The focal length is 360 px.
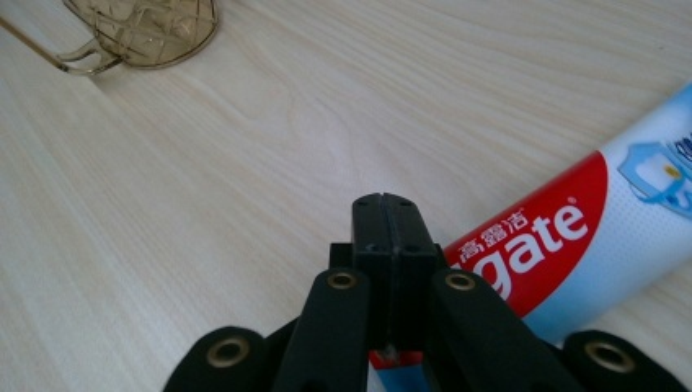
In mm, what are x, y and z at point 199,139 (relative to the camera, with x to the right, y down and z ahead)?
(-73, -28, 178)

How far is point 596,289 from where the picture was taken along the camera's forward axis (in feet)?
0.342

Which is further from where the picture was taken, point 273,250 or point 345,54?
point 345,54

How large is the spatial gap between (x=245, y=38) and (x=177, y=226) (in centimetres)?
12.3

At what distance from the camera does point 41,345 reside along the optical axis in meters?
0.136

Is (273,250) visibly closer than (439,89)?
Yes

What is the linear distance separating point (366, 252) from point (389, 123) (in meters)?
0.105

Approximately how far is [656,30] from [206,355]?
24.3cm

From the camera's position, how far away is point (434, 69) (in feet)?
0.601

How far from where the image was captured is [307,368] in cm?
5.0

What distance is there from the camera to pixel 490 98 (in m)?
0.170

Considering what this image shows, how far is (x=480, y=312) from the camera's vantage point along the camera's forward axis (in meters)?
0.061

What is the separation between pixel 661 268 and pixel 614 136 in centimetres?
6.5

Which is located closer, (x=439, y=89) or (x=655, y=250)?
(x=655, y=250)

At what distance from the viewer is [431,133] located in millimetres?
164

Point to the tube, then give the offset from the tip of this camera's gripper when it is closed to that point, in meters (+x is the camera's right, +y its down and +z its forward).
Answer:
(588,237), offset (0.069, 0.007, 0.000)

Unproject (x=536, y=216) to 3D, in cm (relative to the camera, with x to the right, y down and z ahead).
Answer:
(6.5, 0.7, 12.0)

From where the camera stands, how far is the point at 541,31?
0.188m
